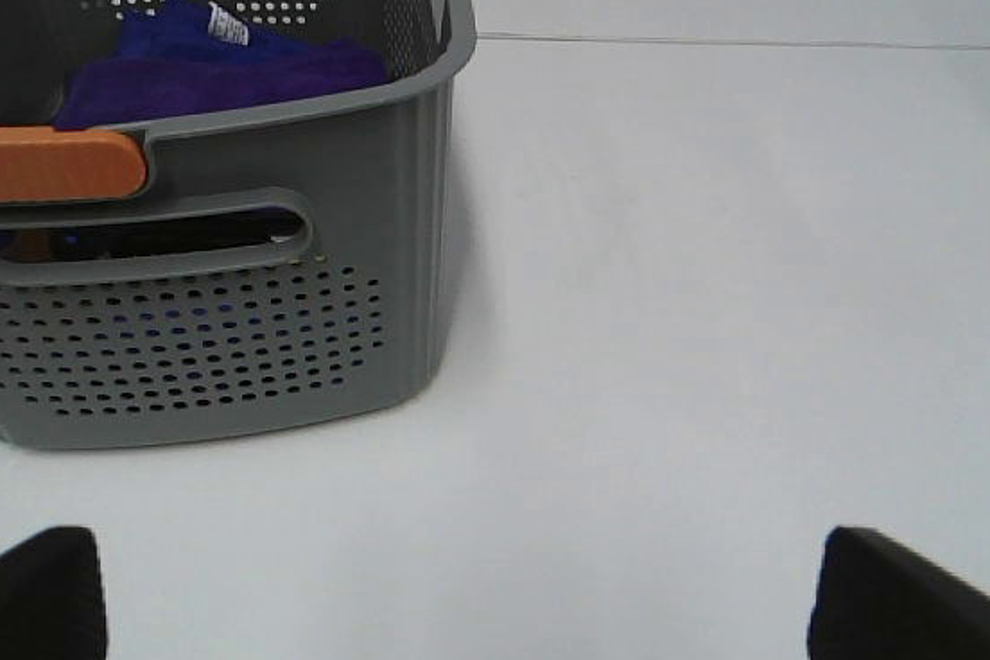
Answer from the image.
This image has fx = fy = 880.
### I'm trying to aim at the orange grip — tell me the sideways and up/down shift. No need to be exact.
133 mm left, 30 mm up

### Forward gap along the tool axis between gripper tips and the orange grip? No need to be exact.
175 mm

